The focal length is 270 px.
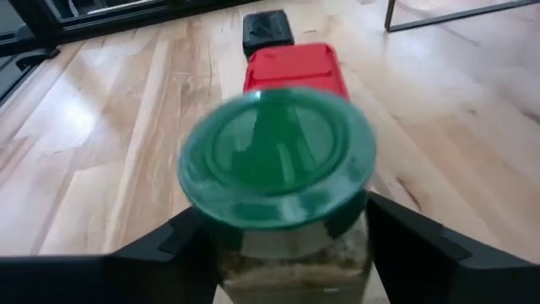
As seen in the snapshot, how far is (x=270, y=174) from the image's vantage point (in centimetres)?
6.2

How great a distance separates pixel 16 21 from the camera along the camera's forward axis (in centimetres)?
50.9

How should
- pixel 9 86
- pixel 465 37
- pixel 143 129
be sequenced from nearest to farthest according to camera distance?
pixel 143 129
pixel 465 37
pixel 9 86

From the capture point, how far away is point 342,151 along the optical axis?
6.3 centimetres

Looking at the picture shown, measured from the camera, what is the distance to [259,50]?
0.152 m

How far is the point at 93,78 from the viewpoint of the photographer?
35.2cm

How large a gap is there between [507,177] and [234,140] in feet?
0.607

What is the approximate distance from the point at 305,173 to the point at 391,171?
142mm

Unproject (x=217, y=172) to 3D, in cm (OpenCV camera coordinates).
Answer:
(-1.3, 0.4, 6.4)

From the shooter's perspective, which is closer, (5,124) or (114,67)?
(5,124)

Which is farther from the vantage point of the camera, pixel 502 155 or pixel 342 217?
pixel 502 155

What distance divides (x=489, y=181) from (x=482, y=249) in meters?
0.136

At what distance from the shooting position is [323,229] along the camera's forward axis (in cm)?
6.1

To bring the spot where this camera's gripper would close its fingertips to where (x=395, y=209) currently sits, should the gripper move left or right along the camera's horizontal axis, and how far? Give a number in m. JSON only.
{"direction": "right", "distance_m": 0.029}

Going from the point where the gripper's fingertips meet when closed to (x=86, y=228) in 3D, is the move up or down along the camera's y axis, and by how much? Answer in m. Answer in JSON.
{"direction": "down", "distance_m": 0.032}

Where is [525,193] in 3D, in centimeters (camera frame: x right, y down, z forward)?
(14.9, 2.3, 15.9)

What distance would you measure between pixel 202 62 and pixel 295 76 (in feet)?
0.795

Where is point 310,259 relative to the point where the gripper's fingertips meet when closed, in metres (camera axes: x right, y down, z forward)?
(0.000, 0.010, -0.035)

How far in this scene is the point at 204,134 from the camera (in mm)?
70

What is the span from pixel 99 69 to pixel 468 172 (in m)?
0.432

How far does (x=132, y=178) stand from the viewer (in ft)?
0.697

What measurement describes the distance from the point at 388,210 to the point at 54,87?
42.7 centimetres

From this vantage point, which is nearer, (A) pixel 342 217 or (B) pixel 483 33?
(A) pixel 342 217

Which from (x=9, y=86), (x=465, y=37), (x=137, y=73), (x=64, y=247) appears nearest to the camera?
(x=64, y=247)

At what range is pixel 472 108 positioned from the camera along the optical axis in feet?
0.704

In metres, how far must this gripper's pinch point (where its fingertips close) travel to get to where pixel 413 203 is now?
0.094

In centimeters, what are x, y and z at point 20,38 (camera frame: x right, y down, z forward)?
(-41.9, -19.4, 45.3)
